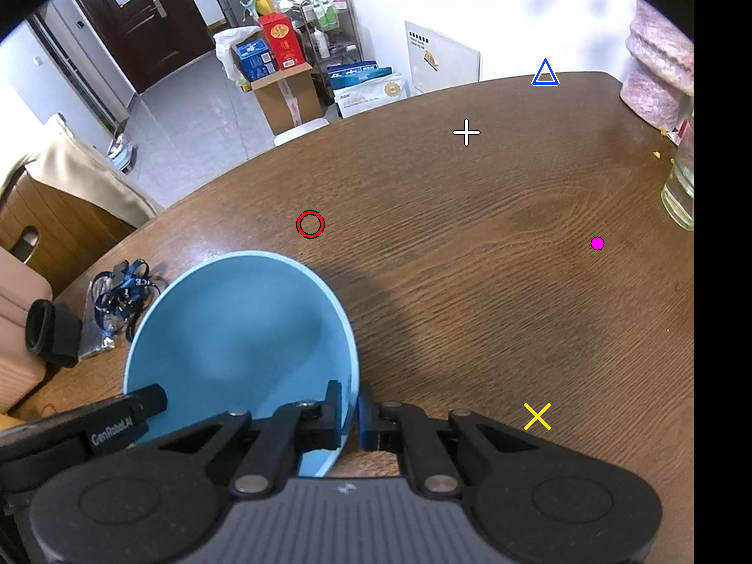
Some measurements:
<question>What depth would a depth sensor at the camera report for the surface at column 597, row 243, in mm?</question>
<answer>207 mm</answer>
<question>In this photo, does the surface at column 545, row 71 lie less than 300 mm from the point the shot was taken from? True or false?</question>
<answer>false</answer>
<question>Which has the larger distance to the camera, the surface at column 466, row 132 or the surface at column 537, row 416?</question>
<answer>the surface at column 466, row 132</answer>
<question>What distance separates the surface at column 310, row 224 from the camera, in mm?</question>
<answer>266 mm</answer>
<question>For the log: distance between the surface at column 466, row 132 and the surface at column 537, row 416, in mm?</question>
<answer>273 mm</answer>
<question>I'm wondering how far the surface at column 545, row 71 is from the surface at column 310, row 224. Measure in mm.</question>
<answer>705 mm</answer>
